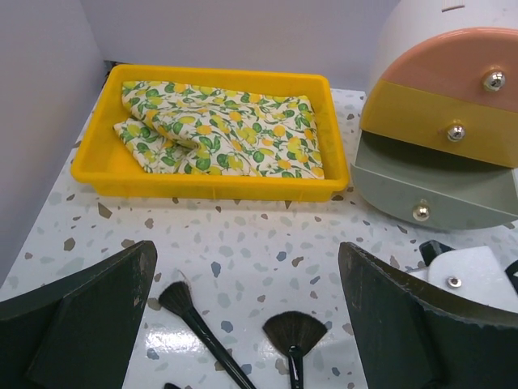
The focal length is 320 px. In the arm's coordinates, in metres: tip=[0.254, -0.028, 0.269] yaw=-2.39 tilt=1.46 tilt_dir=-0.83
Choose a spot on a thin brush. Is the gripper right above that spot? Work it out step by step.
Thin brush: pixel (294, 332)
Where the gripper would land: (241, 351)
Offset right in the image ≈ 0.060 m
Offset up in the image ≈ 0.018 m
Image right, in the arm's axes = (cos(yaw), sin(yaw)) = (cos(-2.39), sin(-2.39)) = (-0.731, -0.683)
Image up, in the arm's axes = (-sin(yaw), cos(yaw)) = (0.683, -0.731)
Move = offset right * image right + offset up * image up = 0.060 * (-0.731, -0.683) + 0.018 * (0.683, -0.731) = (-0.032, -0.054) m
Target = tip + move = (0.254, -0.028) + (-0.032, -0.054) = (0.222, -0.082) m
Distance to move = sqrt((-0.032)^2 + (-0.054)^2) = 0.063 m
Lined up (within 0.02 m)? 0.063 >= 0.02, so no
